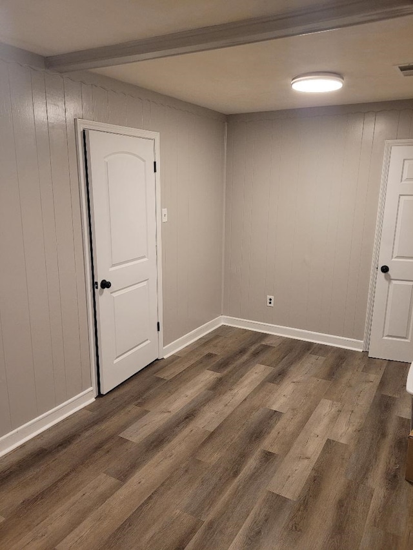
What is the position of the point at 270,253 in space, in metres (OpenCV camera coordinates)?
(0.71, -0.24, 4.50)

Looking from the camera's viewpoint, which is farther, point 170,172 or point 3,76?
point 170,172

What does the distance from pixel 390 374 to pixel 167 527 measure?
250cm

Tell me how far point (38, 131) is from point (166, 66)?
0.89 meters

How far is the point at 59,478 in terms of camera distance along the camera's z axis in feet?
7.68

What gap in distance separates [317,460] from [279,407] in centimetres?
64

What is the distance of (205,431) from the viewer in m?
2.81

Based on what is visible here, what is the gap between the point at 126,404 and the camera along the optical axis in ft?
10.3

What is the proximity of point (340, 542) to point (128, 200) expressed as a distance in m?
2.60

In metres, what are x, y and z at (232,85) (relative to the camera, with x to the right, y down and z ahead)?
(0.19, -1.41, 3.02)

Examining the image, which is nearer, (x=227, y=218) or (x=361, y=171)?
(x=361, y=171)

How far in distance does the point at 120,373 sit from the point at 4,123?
2.06 meters

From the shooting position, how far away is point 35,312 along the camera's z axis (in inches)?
103

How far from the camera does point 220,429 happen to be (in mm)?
2834

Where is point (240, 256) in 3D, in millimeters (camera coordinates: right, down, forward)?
(393, -210, 4715)

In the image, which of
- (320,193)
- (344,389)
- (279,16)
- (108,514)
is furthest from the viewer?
(320,193)

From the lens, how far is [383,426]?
2867 millimetres

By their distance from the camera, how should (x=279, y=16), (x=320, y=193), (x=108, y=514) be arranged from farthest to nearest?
1. (x=320, y=193)
2. (x=108, y=514)
3. (x=279, y=16)

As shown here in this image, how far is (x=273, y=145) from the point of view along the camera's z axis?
426 centimetres

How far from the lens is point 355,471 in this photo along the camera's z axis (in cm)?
242

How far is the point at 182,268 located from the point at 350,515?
2.59 m

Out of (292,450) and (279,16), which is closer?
(279,16)

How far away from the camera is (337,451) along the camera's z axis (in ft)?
8.54
